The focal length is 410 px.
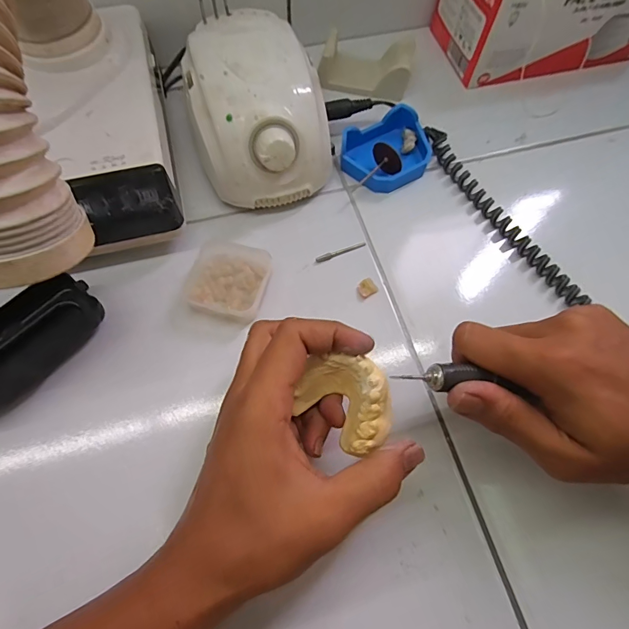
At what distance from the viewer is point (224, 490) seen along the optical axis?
19.5cm

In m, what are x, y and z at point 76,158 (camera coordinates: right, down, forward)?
(-0.163, -0.106, 0.277)

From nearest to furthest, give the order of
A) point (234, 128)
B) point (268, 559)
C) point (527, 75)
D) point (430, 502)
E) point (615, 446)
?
1. point (268, 559)
2. point (615, 446)
3. point (430, 502)
4. point (234, 128)
5. point (527, 75)

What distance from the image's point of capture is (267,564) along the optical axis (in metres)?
0.178

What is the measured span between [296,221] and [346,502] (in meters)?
0.227

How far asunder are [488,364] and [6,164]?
24.7cm

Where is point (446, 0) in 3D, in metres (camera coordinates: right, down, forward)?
(0.132, -0.314, 0.406)

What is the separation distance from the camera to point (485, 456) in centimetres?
27.2

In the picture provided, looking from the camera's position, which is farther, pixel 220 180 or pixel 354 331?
pixel 220 180

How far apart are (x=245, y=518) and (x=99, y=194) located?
22.6 centimetres

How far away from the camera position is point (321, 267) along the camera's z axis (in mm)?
326

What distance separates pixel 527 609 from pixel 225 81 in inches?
15.61

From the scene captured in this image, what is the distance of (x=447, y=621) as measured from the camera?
9.26 inches

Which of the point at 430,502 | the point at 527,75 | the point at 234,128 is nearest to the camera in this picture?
the point at 430,502

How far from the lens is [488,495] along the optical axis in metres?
0.263

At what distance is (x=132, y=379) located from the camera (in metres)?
0.299

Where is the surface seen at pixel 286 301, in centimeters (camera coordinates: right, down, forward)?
(-2.2, -1.0, 31.2)

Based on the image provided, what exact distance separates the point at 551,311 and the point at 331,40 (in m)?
0.327

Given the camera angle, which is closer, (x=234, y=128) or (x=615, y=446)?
(x=615, y=446)

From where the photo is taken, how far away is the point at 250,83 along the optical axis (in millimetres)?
295

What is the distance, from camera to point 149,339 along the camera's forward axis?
30.5cm

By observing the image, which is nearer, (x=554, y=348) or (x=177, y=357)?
(x=554, y=348)

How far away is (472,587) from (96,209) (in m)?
0.340
